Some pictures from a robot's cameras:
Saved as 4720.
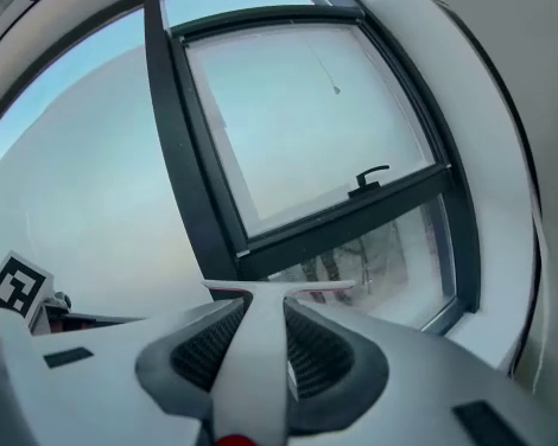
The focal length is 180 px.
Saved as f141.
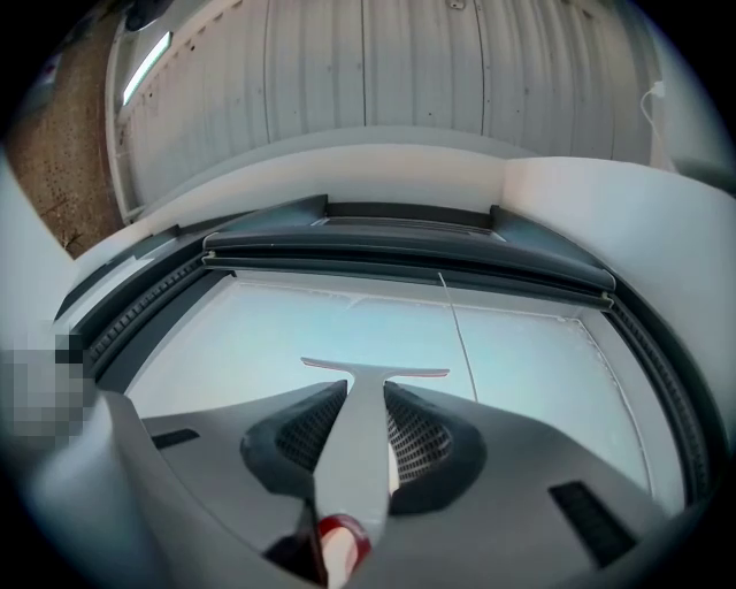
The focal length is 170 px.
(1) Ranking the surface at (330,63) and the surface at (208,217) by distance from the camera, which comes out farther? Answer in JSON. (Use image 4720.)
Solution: {"answer": "surface at (330,63)"}
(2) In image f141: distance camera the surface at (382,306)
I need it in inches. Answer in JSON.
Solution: {"answer_in": 10.8}
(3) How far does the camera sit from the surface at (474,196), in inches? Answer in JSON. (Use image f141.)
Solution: {"answer_in": 27.5}
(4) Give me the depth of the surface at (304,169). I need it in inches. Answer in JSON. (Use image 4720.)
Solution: {"answer_in": 21.0}
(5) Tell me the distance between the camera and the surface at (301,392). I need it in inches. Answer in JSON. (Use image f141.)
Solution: {"answer_in": 3.4}
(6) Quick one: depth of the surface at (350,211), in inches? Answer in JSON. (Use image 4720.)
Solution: {"answer_in": 19.2}
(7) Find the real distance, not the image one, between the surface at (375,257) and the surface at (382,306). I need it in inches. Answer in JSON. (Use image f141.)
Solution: {"answer_in": 3.3}
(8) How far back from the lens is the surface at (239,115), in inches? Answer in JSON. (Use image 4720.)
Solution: {"answer_in": 19.8}
